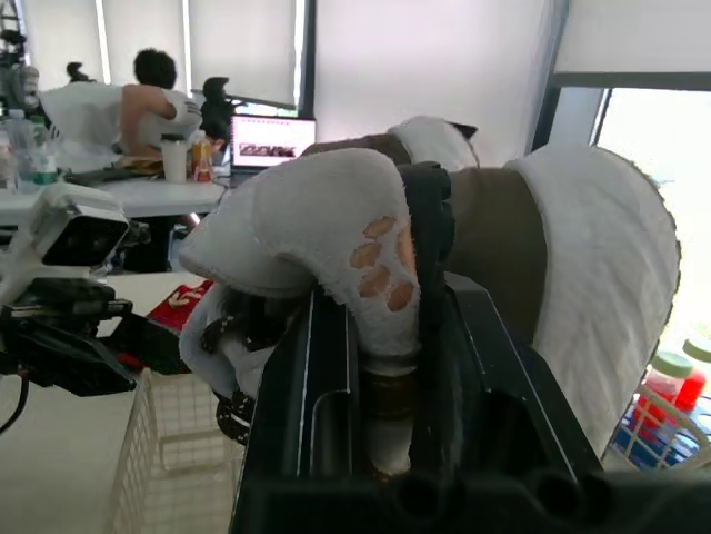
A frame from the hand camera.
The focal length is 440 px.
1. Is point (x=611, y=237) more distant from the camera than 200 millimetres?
No.
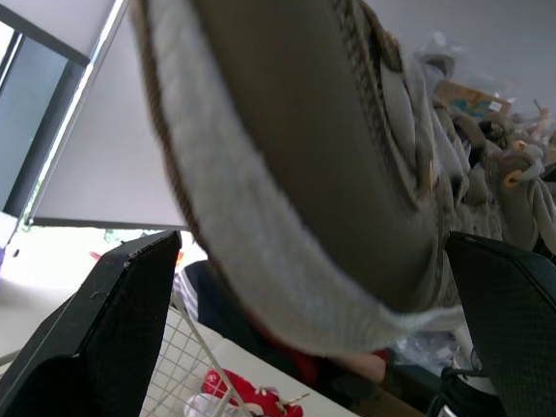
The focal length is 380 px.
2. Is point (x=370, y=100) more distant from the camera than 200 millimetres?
No.
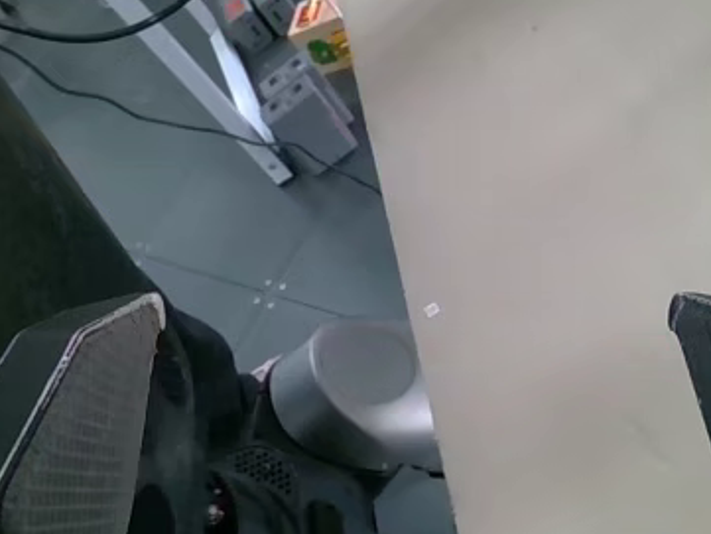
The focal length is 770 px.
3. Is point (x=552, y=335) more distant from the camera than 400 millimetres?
No.
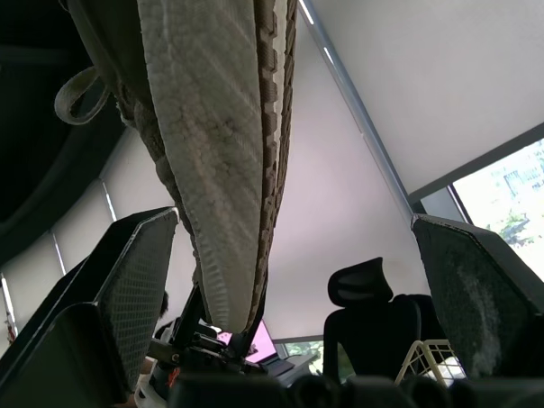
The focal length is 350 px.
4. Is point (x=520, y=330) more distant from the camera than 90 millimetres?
No.
